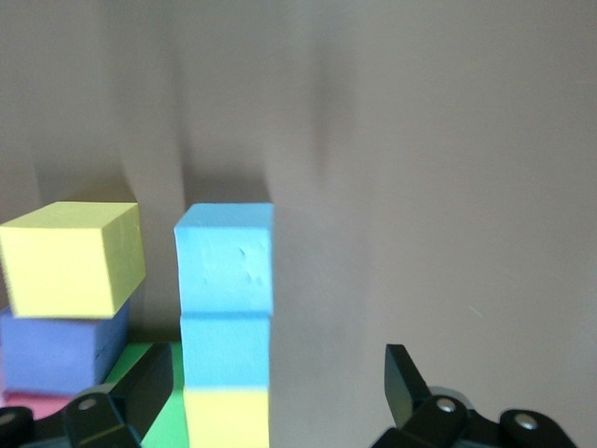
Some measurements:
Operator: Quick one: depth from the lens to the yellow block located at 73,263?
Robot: The camera is 215 millimeters from the yellow block located at 73,263.
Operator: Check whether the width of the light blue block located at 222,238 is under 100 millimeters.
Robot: Yes
